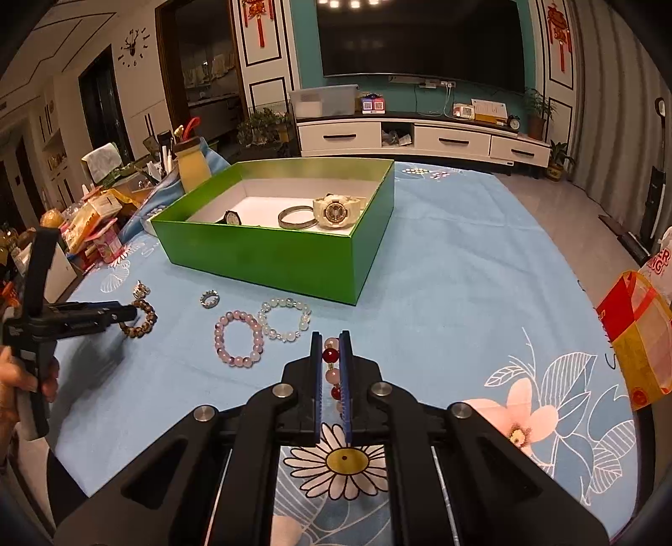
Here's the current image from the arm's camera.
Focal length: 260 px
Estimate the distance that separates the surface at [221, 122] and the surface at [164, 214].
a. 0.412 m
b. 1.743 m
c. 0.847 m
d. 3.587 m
d. 3.587 m

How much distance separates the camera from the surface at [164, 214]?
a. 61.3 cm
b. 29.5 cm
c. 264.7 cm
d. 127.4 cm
b. 29.5 cm

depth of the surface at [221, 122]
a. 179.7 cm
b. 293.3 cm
b. 293.3 cm

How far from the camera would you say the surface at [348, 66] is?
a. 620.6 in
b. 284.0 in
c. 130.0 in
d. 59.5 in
d. 59.5 in

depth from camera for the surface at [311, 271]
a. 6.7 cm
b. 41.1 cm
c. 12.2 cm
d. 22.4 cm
d. 22.4 cm

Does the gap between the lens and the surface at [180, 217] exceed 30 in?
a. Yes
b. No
b. No

